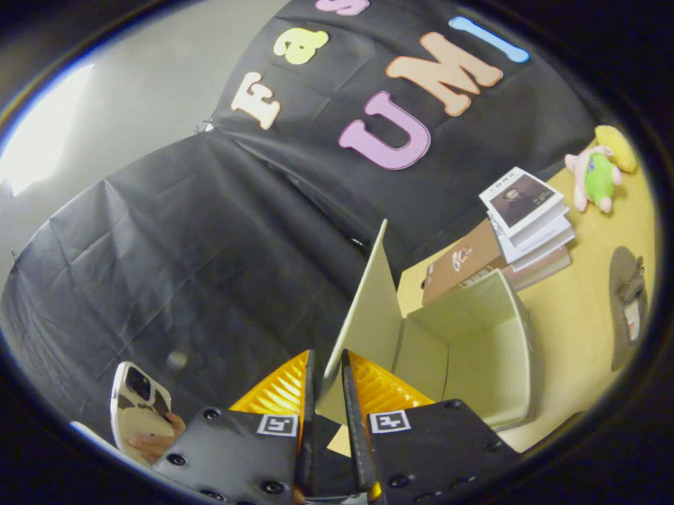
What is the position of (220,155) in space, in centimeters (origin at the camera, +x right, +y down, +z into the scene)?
(-56.6, -55.6, 93.4)

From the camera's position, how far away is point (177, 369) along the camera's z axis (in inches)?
17.04

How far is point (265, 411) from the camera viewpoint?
0.069 m

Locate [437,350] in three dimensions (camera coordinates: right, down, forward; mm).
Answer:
(201, 220, 388)

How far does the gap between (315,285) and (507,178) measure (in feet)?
2.678

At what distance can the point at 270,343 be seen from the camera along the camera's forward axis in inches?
25.68

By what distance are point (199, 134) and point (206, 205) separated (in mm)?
635

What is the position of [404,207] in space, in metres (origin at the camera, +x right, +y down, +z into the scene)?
(0.298, -0.229, 0.979)

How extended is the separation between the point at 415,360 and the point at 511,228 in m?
0.373

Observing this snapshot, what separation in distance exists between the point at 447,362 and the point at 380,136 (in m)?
0.917

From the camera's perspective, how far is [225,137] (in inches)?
40.51

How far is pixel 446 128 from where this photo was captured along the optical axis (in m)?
0.678

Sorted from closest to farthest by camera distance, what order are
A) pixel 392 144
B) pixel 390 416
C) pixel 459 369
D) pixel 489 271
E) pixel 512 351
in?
1. pixel 390 416
2. pixel 512 351
3. pixel 459 369
4. pixel 489 271
5. pixel 392 144

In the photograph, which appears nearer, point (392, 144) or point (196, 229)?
point (196, 229)

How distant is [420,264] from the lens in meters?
0.948

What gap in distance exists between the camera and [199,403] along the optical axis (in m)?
0.411

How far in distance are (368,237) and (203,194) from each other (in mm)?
773

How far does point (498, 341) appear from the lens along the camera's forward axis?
12.77 inches

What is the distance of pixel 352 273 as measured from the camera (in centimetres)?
98.6

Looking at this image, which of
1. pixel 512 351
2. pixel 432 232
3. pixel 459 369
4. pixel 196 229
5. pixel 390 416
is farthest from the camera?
pixel 432 232

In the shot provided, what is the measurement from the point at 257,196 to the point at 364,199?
481 mm

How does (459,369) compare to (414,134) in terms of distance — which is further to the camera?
(414,134)

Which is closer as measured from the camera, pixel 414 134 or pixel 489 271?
pixel 489 271
